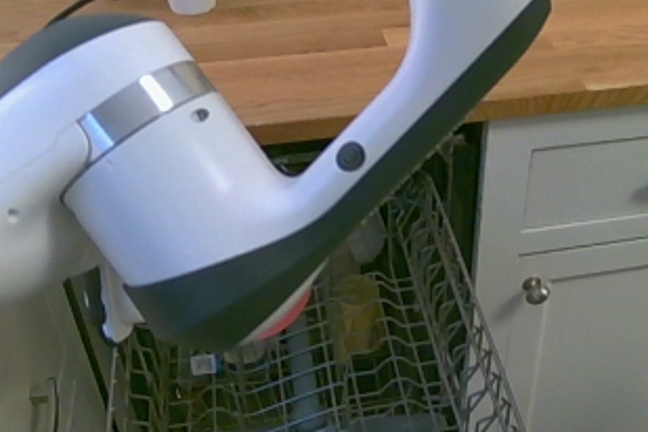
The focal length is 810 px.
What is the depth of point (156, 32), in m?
0.397
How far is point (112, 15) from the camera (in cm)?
39.3
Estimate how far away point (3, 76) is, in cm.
38.9
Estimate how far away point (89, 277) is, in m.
0.524
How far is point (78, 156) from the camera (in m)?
0.373
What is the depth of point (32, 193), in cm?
36.8
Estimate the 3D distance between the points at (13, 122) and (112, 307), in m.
0.206
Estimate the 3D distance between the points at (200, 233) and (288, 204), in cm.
4.4
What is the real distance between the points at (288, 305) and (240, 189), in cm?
6.5
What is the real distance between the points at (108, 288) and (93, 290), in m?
0.016
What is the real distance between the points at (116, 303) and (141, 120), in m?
0.208
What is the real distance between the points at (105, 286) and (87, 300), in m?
0.018
